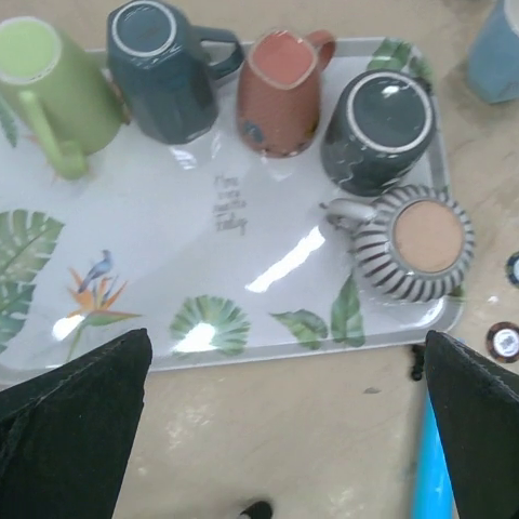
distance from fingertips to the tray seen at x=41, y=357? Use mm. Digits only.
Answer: 353
